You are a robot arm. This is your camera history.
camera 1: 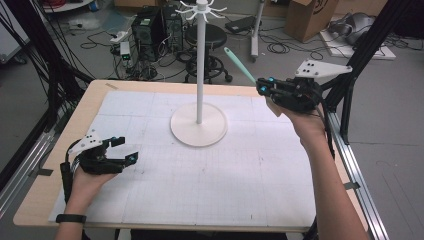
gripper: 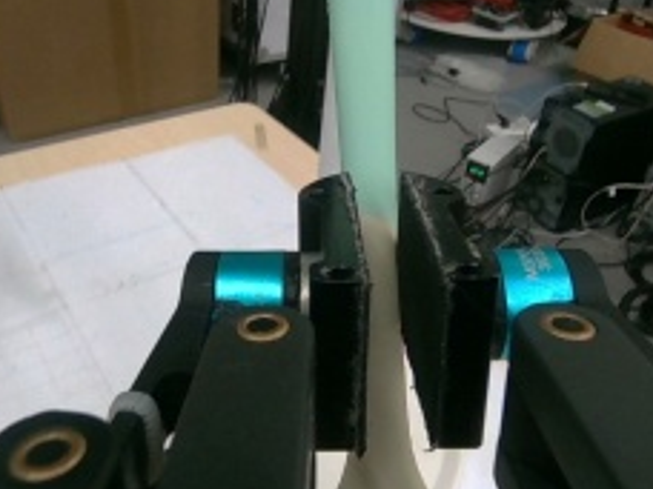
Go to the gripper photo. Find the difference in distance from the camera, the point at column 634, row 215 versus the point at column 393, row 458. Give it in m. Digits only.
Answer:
1.62
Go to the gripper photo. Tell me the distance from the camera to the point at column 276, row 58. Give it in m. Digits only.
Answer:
2.37
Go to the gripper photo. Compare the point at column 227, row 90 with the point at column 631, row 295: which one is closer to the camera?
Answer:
point at column 631, row 295
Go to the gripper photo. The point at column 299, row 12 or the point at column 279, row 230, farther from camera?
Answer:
point at column 299, row 12
